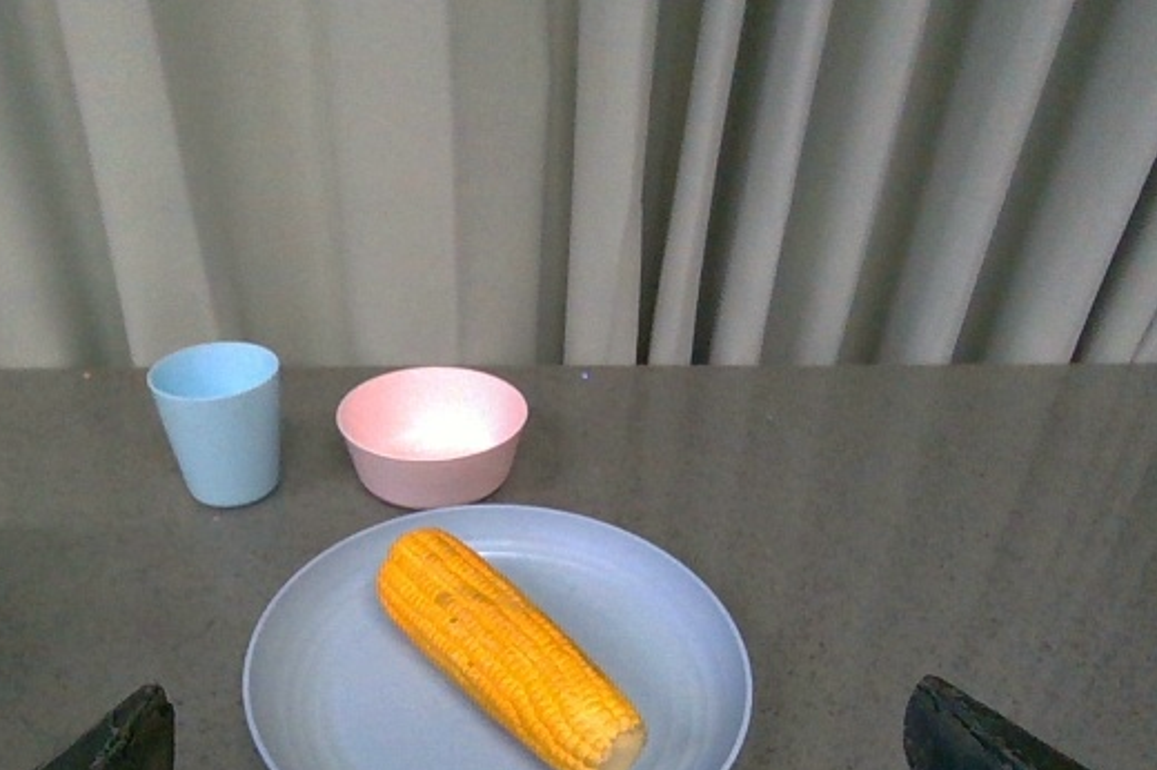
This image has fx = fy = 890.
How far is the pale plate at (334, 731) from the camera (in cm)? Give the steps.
Physical size ≈ 21.8 cm
Edges: (243, 690), (753, 690)
Size in the image = 753 - 243 = 510 px
Distance from the camera = focal length * physical size / size in the image = 890 * 21.8 / 510 = 38.0 cm
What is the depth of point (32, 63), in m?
0.611
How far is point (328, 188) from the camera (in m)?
0.652
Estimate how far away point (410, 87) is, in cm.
58.3
